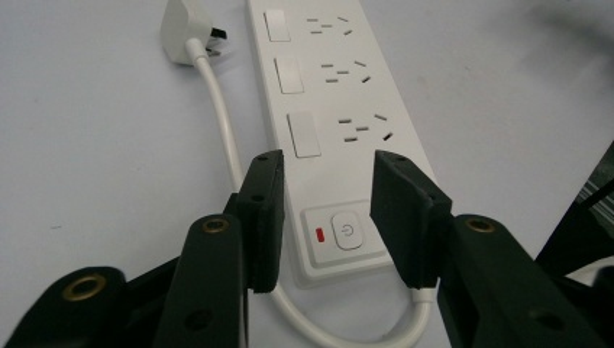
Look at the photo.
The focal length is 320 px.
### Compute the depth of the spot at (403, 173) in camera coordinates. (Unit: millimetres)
approx. 91 millimetres

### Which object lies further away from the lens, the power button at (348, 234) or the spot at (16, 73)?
the spot at (16, 73)

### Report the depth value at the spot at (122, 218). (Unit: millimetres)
approx. 165 millimetres

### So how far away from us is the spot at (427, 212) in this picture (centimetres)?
approx. 7.8 centimetres

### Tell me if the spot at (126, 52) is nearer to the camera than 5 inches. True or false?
false

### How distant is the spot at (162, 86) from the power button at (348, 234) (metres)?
approx. 0.155 metres

